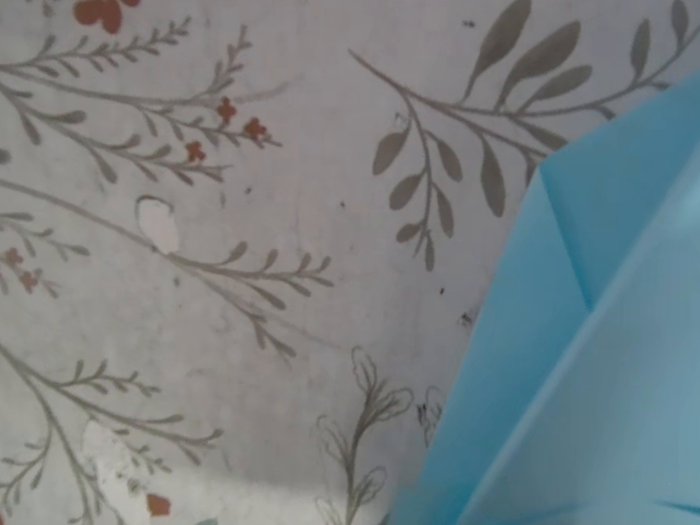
If you measured straight from the spot at column 258, row 156 to the spot at column 220, row 410 with a ruler, what would you get in millimeters?

approx. 52 mm

Find the depth of the spot at column 462, row 197. In millimeters, please.

approx. 95 mm

What's the depth of the spot at column 395, row 372 in this frame in millimeters?

approx. 104 mm

